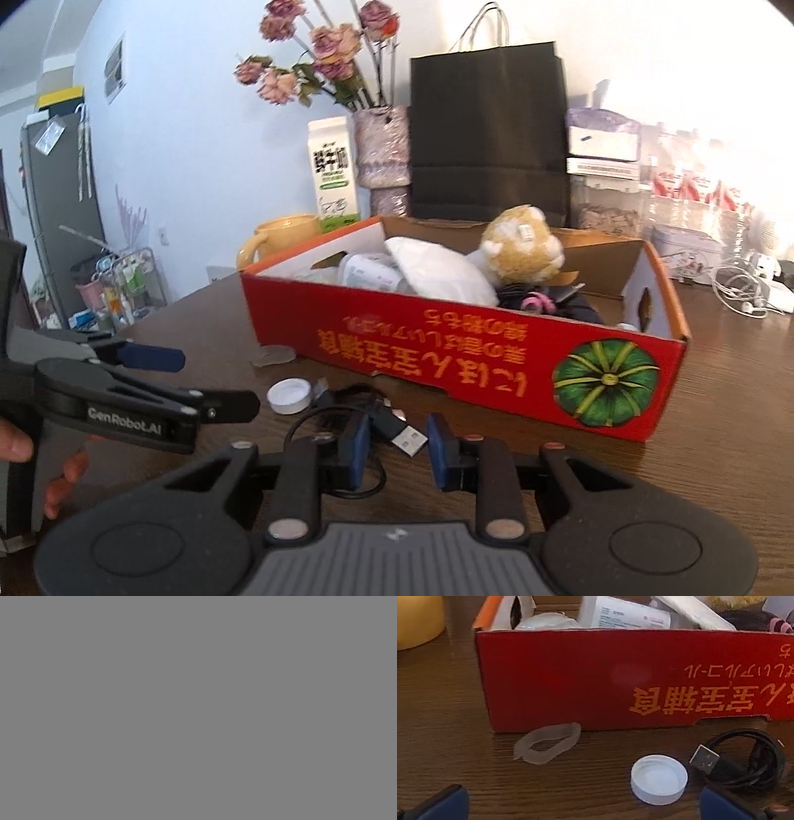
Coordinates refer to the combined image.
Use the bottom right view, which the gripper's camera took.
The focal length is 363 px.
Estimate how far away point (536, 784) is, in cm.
19.2
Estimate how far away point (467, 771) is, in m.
0.20
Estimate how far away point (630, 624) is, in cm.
25.1
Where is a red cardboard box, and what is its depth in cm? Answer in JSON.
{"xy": [684, 684], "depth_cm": 21.1}
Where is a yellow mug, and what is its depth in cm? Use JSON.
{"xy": [403, 606], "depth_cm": 30.9}
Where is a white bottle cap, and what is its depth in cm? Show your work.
Pixel: (658, 779)
Edges: (630, 774), (685, 785)
Size in the image = √((685 − 630)² + (785 − 774)²) = 56 px
Physical size ≈ 3.0 cm
Distance = focal length × physical size / size in the image = 363 × 3.0 / 56 = 19.4 cm
